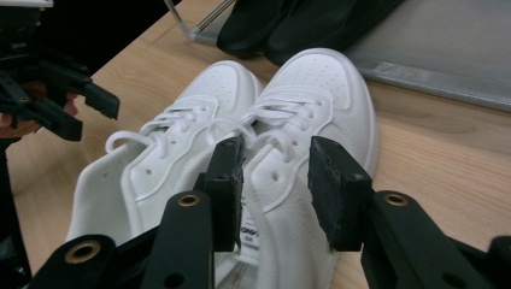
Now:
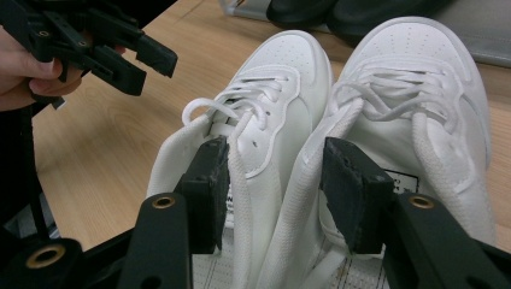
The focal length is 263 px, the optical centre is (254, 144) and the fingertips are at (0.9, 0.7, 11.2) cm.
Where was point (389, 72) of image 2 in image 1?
[277, 104]
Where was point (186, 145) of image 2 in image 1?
[105, 172]
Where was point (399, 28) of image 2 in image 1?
[306, 59]
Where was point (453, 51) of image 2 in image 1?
[344, 80]
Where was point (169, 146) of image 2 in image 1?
[86, 174]
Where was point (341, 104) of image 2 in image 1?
[219, 136]
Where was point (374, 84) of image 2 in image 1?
[258, 116]
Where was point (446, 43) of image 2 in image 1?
[340, 74]
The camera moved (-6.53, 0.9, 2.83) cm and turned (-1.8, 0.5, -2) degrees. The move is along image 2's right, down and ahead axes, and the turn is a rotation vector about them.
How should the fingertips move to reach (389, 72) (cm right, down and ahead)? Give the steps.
Match in image 1: (277, 104)
Lens distortion: small
With the camera's turn undone = (277, 104) rotated by (1.8, -0.5, 2) degrees = (276, 96)
Shift in x = 276 - 389 = -113 px
Pixels from centre = 276 - 254 = 22 px
Depth = (focal length * move right - pixels from centre * move ahead) / shift = (263 * (-6.53) - 22 * 2.83) / (-113) = (-1717.39 - 62.26) / (-113) = -1779.65 / (-113) = 15.7 cm
Right of the camera = (x - centre x) * depth / focal length = (389 - 254) * 15.7 / 263 = 8.1 cm
Down from the camera = (y - centre y) * depth / focal length = (72 - 144) * 15.7 / 263 = -4.3 cm
From the fingertips = (right, down, depth) - fingertips = (8.1, -4.3, 15.7) - (0.9, 0.7, 11.2) = (7.2, -5.0, 4.5) cm
Between the fingers? no
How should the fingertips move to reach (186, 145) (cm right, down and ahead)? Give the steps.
Match in image 1: (105, 172)
Lens distortion: small
With the camera's turn undone = (105, 172) rotated by (1.8, -0.5, 2) degrees = (102, 159)
Shift in x = 102 - 186 = -84 px
Pixels from centre = 102 - 254 = -152 px
Depth = (focal length * move right - pixels from centre * move ahead) / shift = (263 * (-6.53) - (-152) * 2.83) / (-84) = (-1717.39 - (-430.16)) / (-84) = -1287.23 / (-84) = 15.3 cm
Right of the camera = (x - centre x) * depth / focal length = (186 - 254) * 15.3 / 263 = -4.0 cm
Down from the camera = (y - centre y) * depth / focal length = (145 - 144) * 15.3 / 263 = 0.1 cm
From the fingertips = (right, down, depth) - fingertips = (-4.0, 0.1, 15.3) - (0.9, 0.7, 11.2) = (-4.9, -0.6, 4.1) cm
Between the fingers? no
